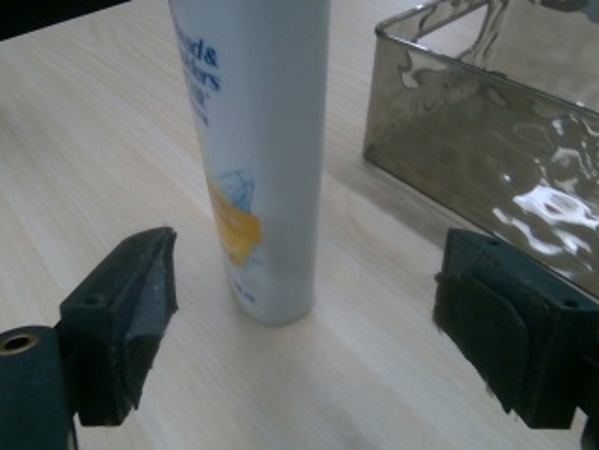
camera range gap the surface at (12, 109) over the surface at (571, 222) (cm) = 11.6
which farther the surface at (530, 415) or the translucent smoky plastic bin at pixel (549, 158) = translucent smoky plastic bin at pixel (549, 158)
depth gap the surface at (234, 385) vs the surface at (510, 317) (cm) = 8.3
